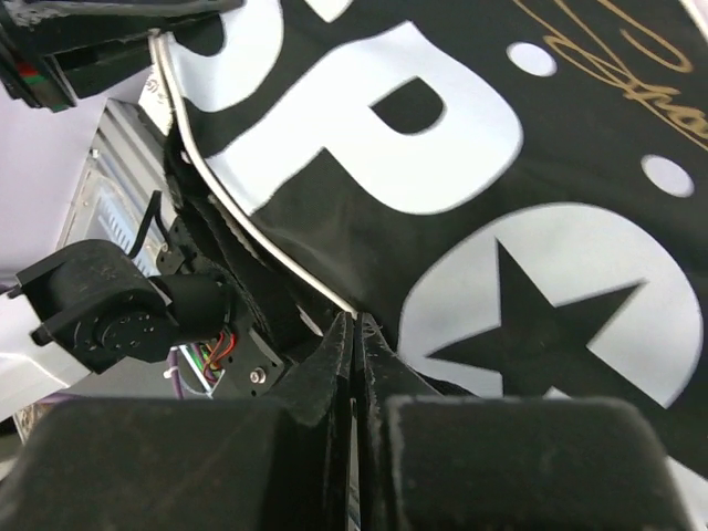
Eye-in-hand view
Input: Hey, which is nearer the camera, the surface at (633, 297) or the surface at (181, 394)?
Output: The surface at (633, 297) sits closer.
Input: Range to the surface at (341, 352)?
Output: The depth is 10.6 cm.
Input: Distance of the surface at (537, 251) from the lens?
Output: It's about 14.5 cm away.
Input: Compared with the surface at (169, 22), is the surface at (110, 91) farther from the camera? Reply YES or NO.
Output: YES.
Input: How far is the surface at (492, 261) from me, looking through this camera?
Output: 14.4 cm from the camera.
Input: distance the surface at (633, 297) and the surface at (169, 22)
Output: It comes to 19.9 cm.
